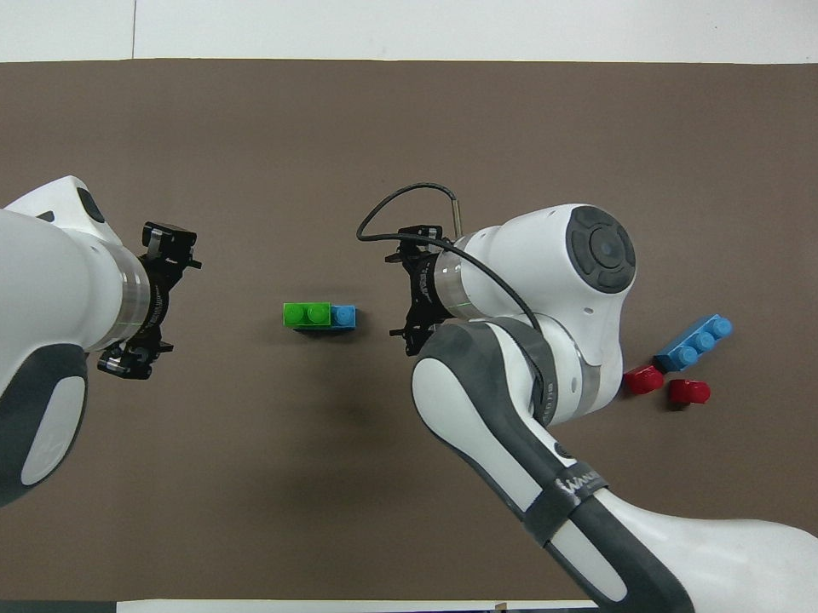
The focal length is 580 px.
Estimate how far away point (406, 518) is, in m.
0.82
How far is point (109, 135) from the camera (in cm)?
88.5
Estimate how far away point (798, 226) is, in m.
0.87
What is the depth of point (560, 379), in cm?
44.3
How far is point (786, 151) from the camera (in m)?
0.89
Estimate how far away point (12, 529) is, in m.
0.81
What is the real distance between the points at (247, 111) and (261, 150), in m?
0.07
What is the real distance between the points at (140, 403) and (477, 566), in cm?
53.2
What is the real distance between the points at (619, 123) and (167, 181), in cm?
69.1
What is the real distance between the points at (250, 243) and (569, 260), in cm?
56.0
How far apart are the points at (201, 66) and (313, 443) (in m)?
0.59
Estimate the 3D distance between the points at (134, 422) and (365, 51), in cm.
65.8
